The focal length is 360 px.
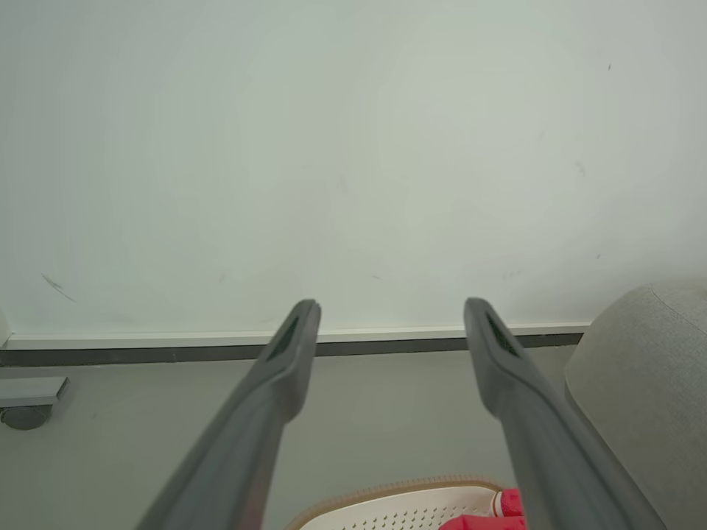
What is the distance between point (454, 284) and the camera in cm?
73.0

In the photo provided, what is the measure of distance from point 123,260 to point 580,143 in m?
0.809

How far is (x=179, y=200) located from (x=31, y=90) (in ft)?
0.718

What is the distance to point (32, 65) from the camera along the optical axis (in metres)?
0.474

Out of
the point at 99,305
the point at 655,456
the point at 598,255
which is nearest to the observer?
the point at 655,456

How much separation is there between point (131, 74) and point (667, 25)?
79.9 cm

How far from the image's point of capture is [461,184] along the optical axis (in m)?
0.620

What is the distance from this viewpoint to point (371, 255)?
2.203ft

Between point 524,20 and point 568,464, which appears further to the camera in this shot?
point 524,20

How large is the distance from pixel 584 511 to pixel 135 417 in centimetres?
73.4

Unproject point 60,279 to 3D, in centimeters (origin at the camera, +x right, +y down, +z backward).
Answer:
(-48.7, 2.4, -62.0)

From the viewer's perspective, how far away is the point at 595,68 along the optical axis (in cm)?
54.6

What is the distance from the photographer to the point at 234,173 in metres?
0.569

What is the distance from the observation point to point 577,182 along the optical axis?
643 millimetres

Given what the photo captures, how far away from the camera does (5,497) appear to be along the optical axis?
1.601ft

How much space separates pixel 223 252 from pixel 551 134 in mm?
597

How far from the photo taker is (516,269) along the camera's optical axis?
0.730m

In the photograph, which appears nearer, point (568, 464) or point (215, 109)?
point (568, 464)

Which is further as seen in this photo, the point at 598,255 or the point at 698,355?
the point at 598,255

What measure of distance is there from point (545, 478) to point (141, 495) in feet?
2.088

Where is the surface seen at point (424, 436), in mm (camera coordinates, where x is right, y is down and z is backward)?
(128, 312, -625)

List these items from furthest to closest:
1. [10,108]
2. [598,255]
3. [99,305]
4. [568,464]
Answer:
[598,255] → [99,305] → [10,108] → [568,464]

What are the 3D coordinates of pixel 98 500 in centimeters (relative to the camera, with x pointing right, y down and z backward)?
(-36.0, 33.3, -49.9)
